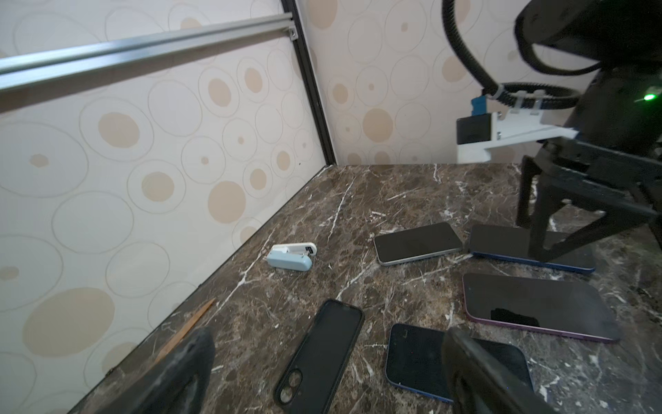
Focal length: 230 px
Q1. Sideways bump of the blue-edged phone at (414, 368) with the gripper: trailing edge is left or right, camera view? Format: JSON
A1. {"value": "left"}

Q2. If the gripper was sweeping leftward in the camera view to line up with the blue-edged phone and stopped now, which describes its error, overshot or stopped short? Format: JSON
A2. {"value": "overshot"}

